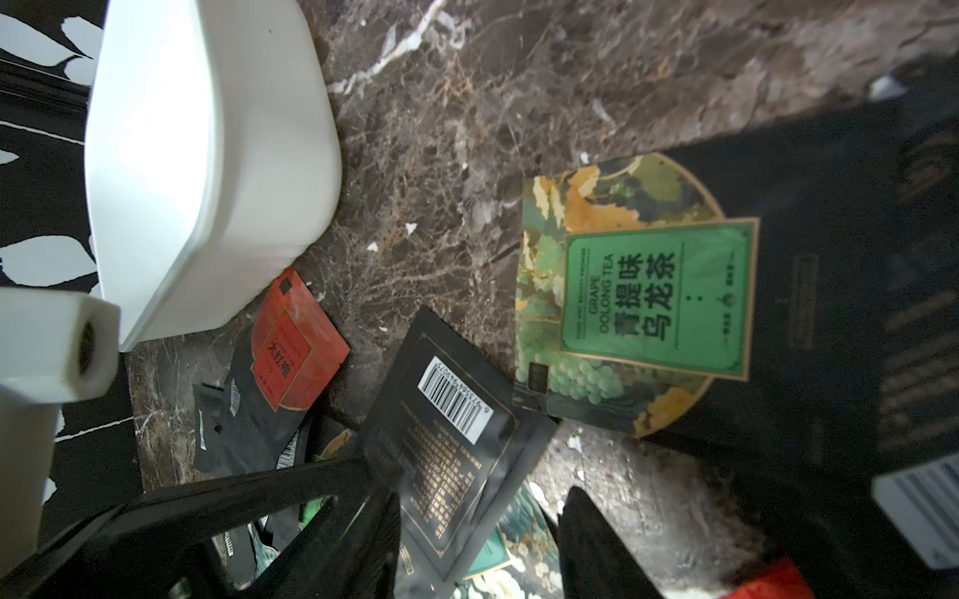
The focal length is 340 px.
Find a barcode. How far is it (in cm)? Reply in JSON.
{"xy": [467, 413], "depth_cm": 14.5}
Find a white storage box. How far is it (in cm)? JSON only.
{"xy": [215, 173], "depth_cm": 12.6}
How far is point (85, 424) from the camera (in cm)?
49.9
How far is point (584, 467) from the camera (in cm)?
12.0
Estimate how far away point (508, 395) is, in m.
0.13
